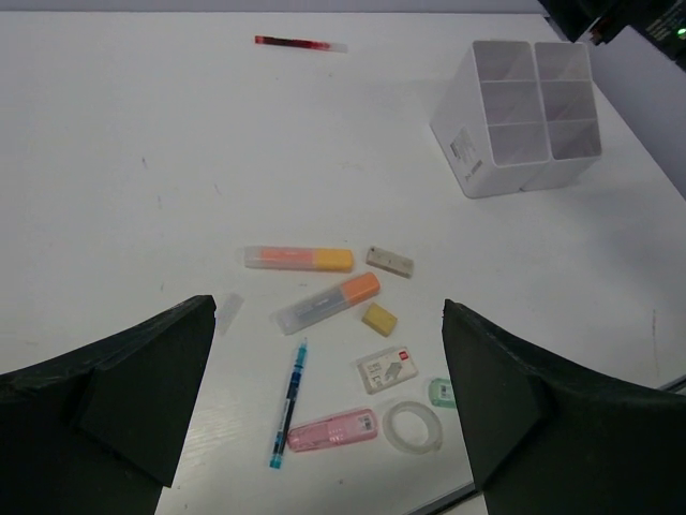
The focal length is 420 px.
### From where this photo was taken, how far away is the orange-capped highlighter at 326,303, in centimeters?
44.0 centimetres

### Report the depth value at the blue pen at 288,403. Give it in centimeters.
39.3 centimetres

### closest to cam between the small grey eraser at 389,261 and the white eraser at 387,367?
The white eraser

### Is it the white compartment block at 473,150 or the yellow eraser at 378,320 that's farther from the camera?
The white compartment block

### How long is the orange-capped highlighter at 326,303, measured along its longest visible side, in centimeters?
11.6 centimetres

